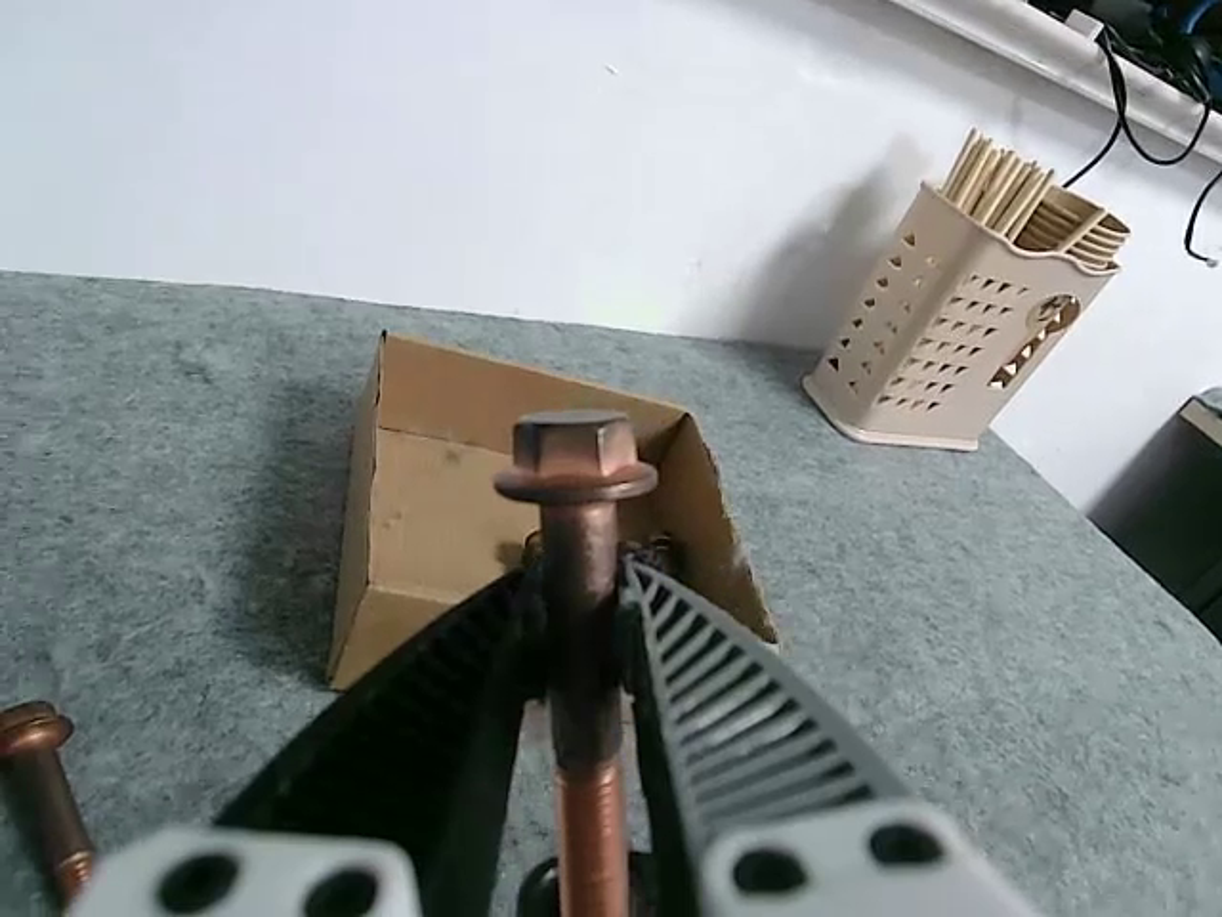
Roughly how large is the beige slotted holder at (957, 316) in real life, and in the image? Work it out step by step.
Actual size ≈ 15.3 cm
Edges: (888, 444), (1010, 243)
Size in the image = √((1010 - 888)² + (444 - 243)²) = 235 px
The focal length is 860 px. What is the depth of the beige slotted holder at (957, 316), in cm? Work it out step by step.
Distance = focal length × actual size / size in the image = 860 × 15.3 / 235 = 56.0 cm
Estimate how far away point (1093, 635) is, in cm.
50.9
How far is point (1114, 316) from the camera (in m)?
0.792
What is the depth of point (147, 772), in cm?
25.0
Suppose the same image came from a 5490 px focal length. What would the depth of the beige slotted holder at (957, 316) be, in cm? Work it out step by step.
Distance = focal length × actual size / size in the image = 5490 × 15.3 / 235 = 357.4 cm
